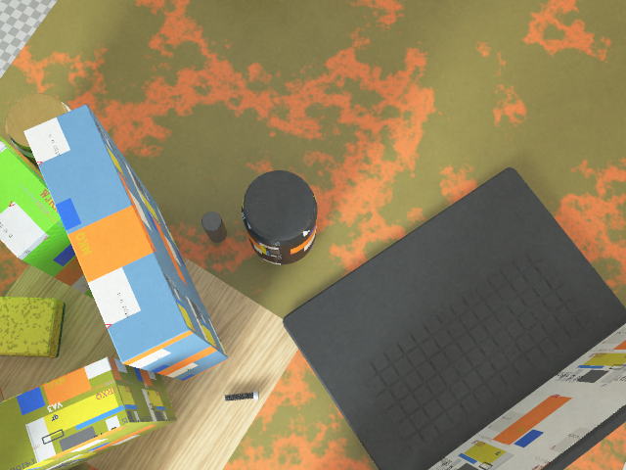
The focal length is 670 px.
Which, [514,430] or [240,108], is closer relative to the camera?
[514,430]

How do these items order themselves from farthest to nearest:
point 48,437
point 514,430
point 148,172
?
point 148,172
point 514,430
point 48,437

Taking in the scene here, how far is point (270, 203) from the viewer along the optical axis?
70.3 centimetres

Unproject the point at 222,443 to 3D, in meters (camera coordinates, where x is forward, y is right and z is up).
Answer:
(0.753, -0.102, -0.235)

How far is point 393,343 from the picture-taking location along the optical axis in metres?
0.773

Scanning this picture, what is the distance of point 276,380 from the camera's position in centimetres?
77.2

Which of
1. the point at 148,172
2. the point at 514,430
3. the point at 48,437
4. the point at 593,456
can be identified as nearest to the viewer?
the point at 48,437

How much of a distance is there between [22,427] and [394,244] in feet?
1.465

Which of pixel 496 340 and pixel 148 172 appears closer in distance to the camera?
pixel 496 340

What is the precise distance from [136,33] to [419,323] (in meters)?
0.526

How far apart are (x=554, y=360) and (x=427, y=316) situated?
0.499ft

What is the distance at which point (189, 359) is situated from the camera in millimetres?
641

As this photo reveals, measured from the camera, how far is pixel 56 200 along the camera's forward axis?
0.535 metres

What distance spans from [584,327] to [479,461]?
230mm

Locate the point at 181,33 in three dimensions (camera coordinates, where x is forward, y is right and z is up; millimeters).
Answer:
(888, -175, 267)

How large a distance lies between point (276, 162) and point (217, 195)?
85mm

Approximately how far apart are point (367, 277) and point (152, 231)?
0.294 metres

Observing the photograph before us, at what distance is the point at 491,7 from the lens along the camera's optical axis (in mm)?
904

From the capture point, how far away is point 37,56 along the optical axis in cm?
87.6

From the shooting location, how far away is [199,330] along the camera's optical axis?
583 mm

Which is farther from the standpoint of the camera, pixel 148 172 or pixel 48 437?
pixel 148 172

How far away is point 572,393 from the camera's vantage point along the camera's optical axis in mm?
667

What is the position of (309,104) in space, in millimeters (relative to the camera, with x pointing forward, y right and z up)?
(863, -4, 169)
